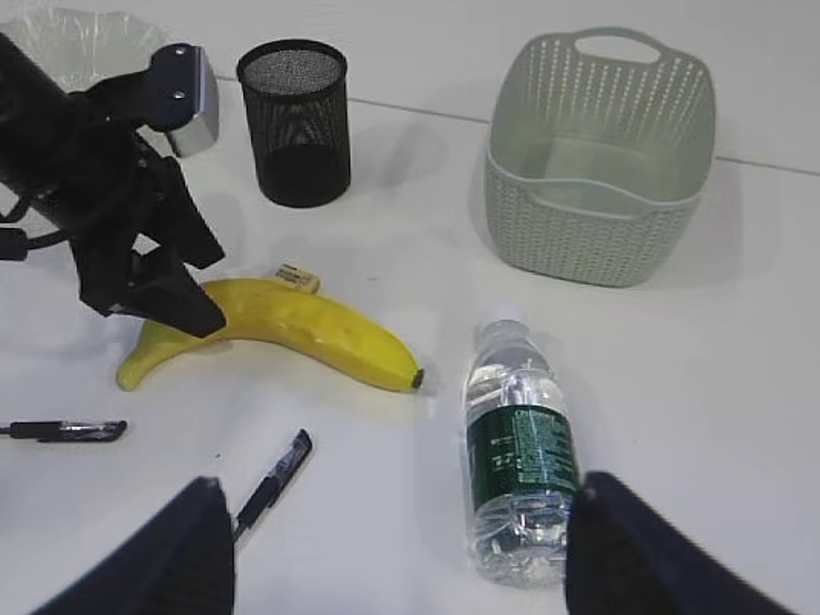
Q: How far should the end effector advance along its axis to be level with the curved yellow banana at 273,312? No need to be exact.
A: ~36 centimeters
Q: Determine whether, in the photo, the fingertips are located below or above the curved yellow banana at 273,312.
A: Below
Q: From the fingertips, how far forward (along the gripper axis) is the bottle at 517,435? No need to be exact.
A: ~24 centimeters
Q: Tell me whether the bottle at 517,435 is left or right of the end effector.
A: Right
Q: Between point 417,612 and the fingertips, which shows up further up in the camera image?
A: The fingertips
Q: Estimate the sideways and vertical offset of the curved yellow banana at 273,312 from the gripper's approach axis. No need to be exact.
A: Left by 7 centimeters, down by 12 centimeters
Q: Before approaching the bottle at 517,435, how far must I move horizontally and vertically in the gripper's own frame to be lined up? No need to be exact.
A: Right by 7 centimeters, down by 14 centimeters
